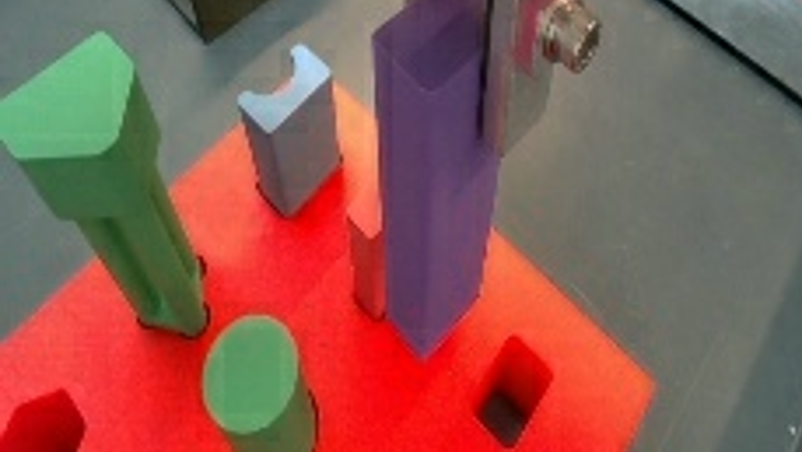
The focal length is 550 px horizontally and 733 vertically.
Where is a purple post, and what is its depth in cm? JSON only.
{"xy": [436, 169], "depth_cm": 14.1}
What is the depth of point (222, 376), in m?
0.187
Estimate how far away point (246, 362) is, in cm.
18.9
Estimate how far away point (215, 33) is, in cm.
39.8
